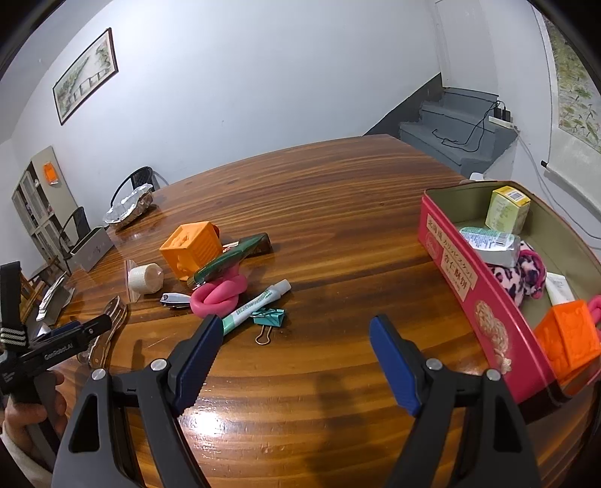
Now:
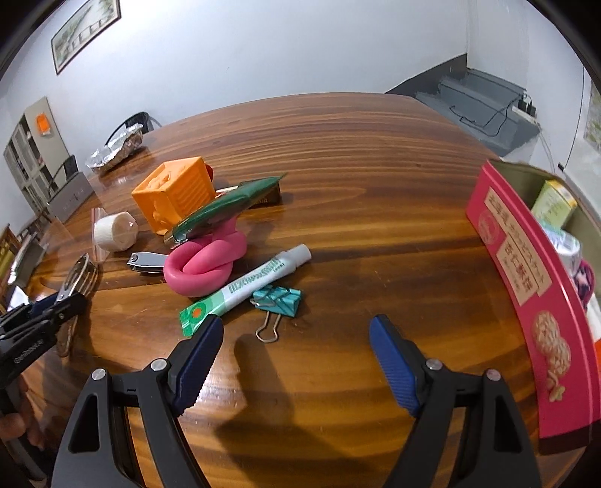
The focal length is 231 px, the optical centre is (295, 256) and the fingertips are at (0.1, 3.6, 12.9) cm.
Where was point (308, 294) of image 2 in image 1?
[289, 312]
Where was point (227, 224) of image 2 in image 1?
[232, 270]
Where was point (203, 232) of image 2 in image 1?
[216, 276]
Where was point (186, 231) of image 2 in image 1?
[204, 276]
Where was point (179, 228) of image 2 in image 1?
[199, 274]
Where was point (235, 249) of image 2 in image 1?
[239, 286]
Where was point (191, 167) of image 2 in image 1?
[203, 229]
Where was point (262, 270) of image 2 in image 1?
[258, 298]
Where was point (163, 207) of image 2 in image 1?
[185, 260]
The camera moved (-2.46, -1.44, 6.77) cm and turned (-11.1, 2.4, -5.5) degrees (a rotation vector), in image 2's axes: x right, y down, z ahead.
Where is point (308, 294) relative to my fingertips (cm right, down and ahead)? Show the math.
Match in image 1: (289, 312)
Lens distortion: small
Corrected for the turn = (289, 312) rotated by (11.1, -2.4, 5.5) degrees = (276, 265)
Disparity in x = 276 - 308 = -32 px
Pixels from centre = 276 - 295 = -19 px
Depth = (focal length × move right - pixels from centre × move ahead) / disparity = (231 × (-2.46) - (-19) × 6.77) / (-32) = (-568.26 - (-128.63)) / (-32) = -439.63 / (-32) = 13.7 cm
Right of the camera = (x - centre x) × depth / focal length = (308 - 295) × 13.7 / 231 = 0.8 cm
Down from the camera = (y - centre y) × depth / focal length = (294 - 256) × 13.7 / 231 = 2.3 cm
From the fingertips = (right, down, depth) - fingertips = (0.8, 2.3, 13.7) - (0.1, 3.6, 12.9) = (0.7, -1.3, 0.8) cm
Would closing now pinch that exact spot? maybe
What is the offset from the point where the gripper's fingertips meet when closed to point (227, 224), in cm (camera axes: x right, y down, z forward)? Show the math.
Match in image 1: (232, 270)
Lens distortion: small
Corrected for the turn = (232, 270) rotated by (11.1, -2.4, 5.5) degrees = (222, 218)
Disparity in y = 218 - 224 = -6 px, too small to triangulate
Estimated depth ≈ 15.3 cm
Right of the camera ≈ -4.7 cm
Down from the camera ≈ -2.2 cm
From the fingertips = (right, down, depth) - fingertips = (-4.7, -2.2, 15.3) - (0.1, 3.6, 12.9) = (-4.8, -5.8, 2.4) cm
Would closing now pinch that exact spot? no
